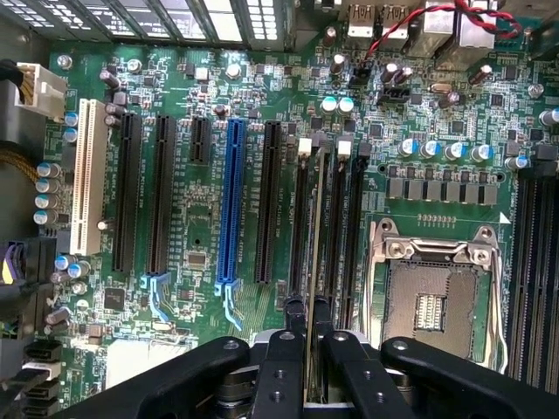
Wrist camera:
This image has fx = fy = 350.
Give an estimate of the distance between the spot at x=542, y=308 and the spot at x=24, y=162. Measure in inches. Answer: 11.9
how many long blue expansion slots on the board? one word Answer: One
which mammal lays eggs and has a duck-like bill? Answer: The platypus
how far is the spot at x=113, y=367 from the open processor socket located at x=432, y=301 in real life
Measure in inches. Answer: 7.2
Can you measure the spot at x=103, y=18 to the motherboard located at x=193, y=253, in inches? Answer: 5.2
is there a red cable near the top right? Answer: Yes, a red cable loops across the top right.
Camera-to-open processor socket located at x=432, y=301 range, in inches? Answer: 7.6
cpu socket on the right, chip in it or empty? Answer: It looks empty, with no processor chip fitted.
